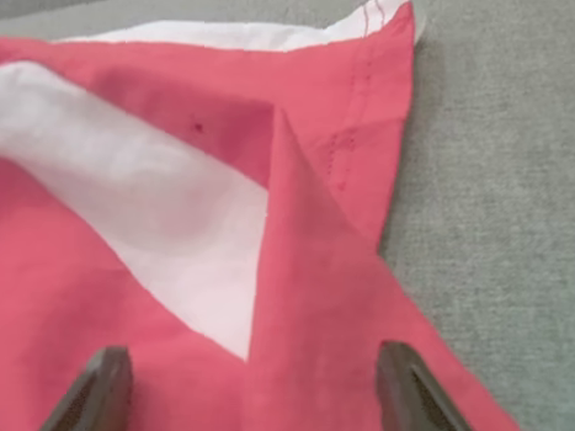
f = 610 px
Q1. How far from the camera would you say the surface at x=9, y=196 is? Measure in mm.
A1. 144 millimetres

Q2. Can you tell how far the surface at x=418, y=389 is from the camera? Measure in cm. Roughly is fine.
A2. 9 centimetres

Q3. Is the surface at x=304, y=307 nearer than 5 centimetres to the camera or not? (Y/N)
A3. N

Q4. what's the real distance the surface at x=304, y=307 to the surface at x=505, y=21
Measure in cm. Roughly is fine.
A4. 14 centimetres

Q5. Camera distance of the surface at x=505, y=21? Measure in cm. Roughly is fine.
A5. 21 centimetres

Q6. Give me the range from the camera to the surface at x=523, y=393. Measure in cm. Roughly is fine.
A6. 11 centimetres

